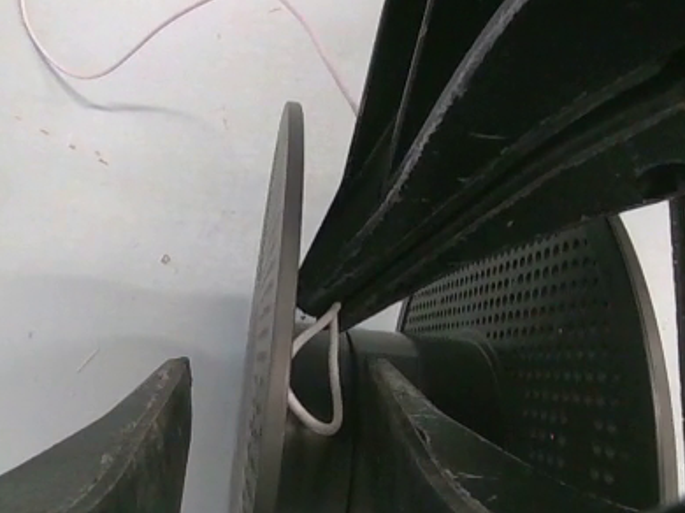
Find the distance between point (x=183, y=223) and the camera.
31.7 centimeters
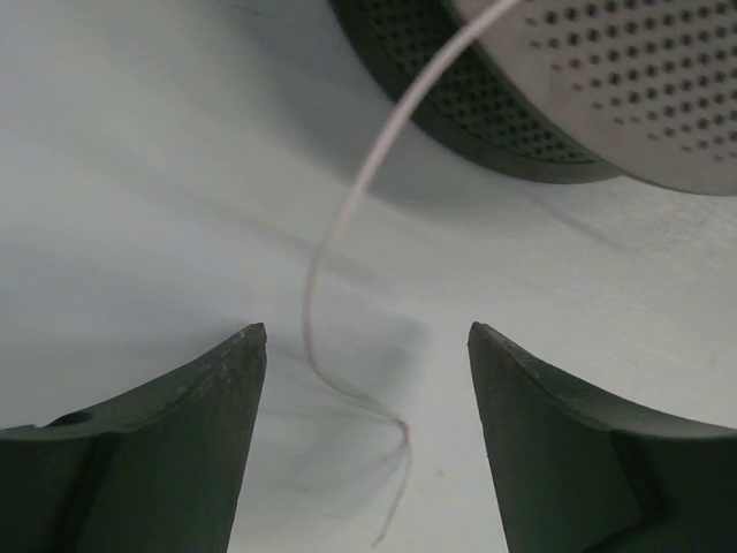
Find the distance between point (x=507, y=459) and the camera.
11.0 centimeters
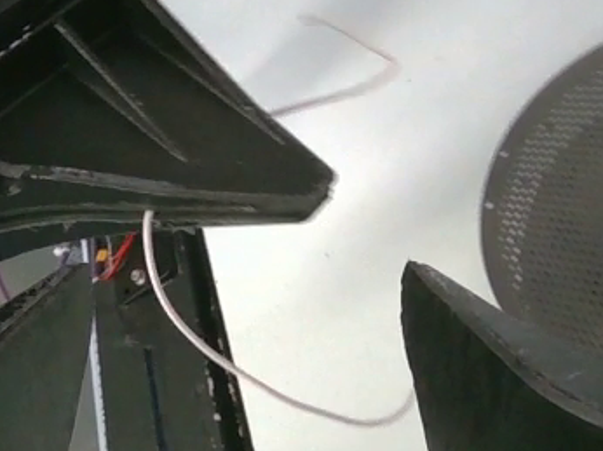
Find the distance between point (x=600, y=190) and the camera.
33.8 centimeters
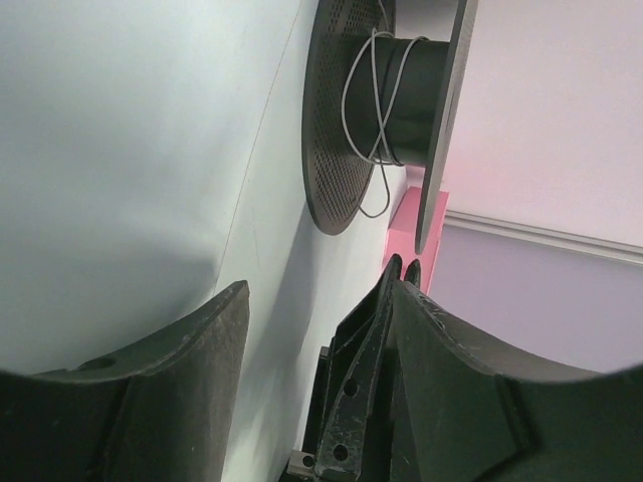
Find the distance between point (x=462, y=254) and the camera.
85.7 centimeters
